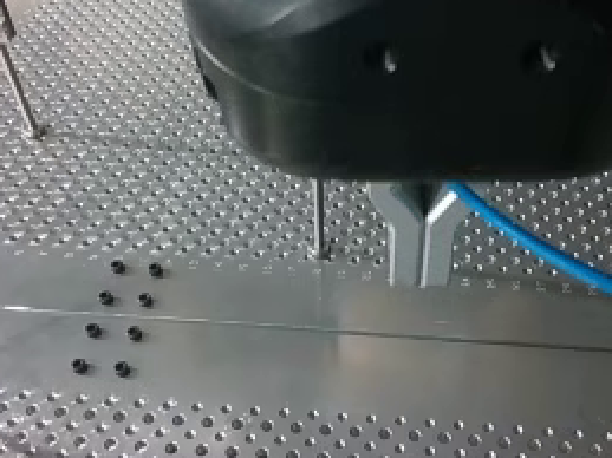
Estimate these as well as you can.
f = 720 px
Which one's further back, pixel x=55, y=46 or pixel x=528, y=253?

Pixel x=55, y=46

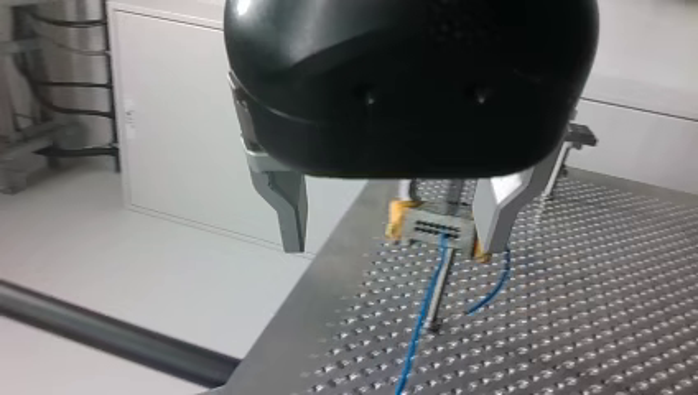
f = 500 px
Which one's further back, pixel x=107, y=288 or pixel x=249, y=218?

Pixel x=249, y=218

